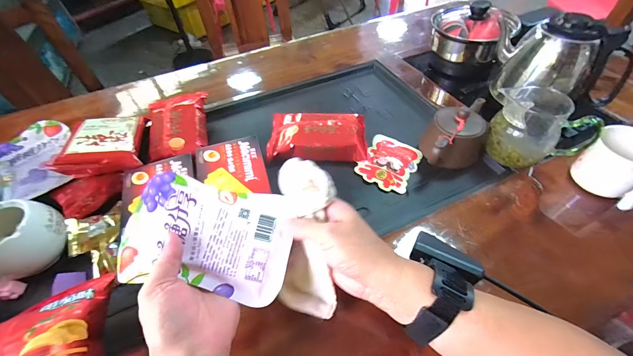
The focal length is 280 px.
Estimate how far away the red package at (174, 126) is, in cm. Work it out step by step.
Endpoints: (178, 95), (178, 155)
True span ≈ 11.0 cm
Span in the image = 155 - 95 = 60 px
Distance from the camera = focal length * true span / span in the image = 280 * 11.0 / 60 = 51.3 cm
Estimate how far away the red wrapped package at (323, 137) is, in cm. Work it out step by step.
Endpoints: (266, 144), (367, 146)
True span ≈ 17.8 cm
Span in the image = sqrt((367 - 266)^2 + (146 - 144)^2) = 101 px
Distance from the camera = focal length * true span / span in the image = 280 * 17.8 / 101 = 49.3 cm
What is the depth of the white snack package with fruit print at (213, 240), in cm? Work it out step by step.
Endpoints: (124, 225), (289, 255)
True span ≈ 17.3 cm
Span in the image = sqrt((289 - 124)^2 + (255 - 225)^2) = 168 px
Distance from the camera = focal length * true span / span in the image = 280 * 17.3 / 168 = 28.8 cm
